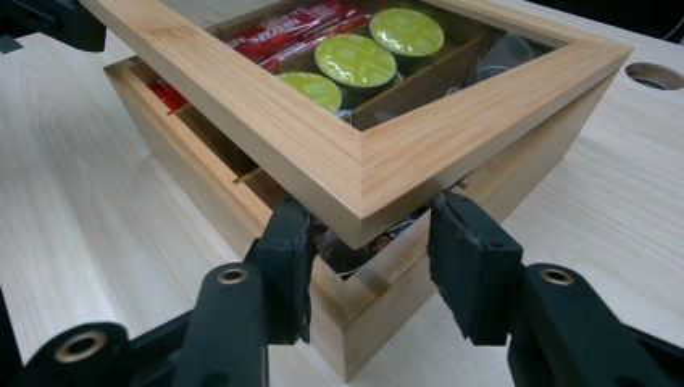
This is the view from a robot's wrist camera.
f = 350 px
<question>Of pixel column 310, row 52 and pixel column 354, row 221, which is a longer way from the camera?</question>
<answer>pixel column 310, row 52</answer>
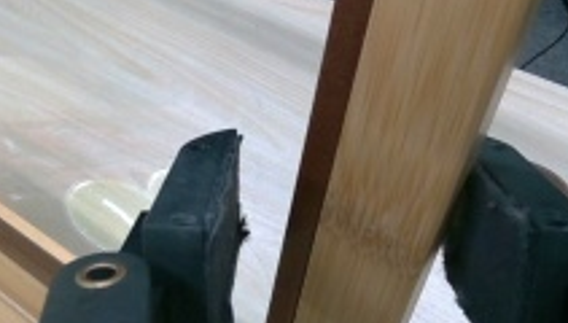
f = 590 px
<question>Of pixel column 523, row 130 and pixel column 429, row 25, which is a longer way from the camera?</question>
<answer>pixel column 523, row 130</answer>
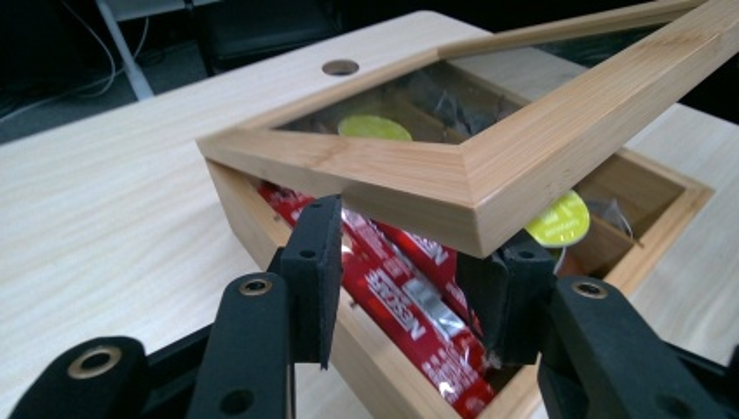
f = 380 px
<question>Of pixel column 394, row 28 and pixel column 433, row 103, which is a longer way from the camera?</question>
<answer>pixel column 394, row 28</answer>
